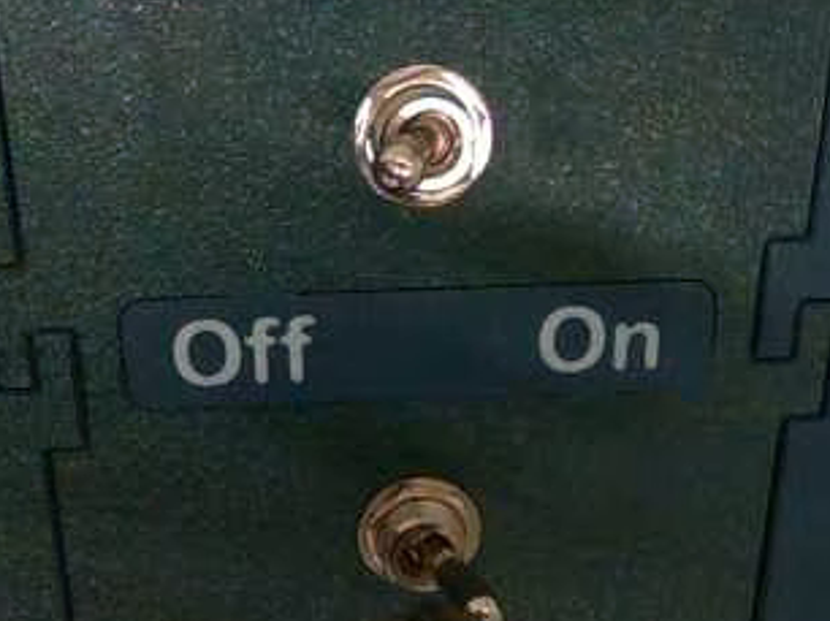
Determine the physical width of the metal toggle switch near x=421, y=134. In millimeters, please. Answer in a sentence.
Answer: The true width of the metal toggle switch near x=421, y=134 is 16 mm.
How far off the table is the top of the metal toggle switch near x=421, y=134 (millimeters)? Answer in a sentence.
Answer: The top of the metal toggle switch near x=421, y=134 is 85 mm above the table.
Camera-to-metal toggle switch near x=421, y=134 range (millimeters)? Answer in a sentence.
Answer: The range from the camera to the metal toggle switch near x=421, y=134 is 139 mm.
